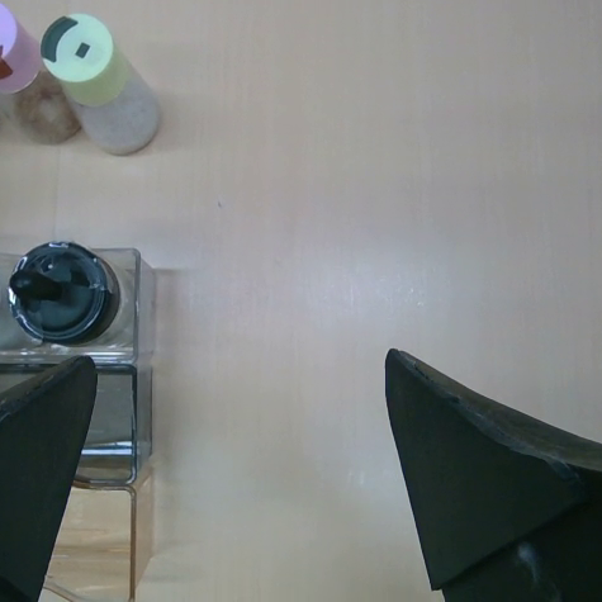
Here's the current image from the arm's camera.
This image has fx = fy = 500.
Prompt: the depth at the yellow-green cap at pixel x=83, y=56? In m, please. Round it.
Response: It's 0.31m away.

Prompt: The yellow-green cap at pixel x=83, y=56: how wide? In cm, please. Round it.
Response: Approximately 4cm.

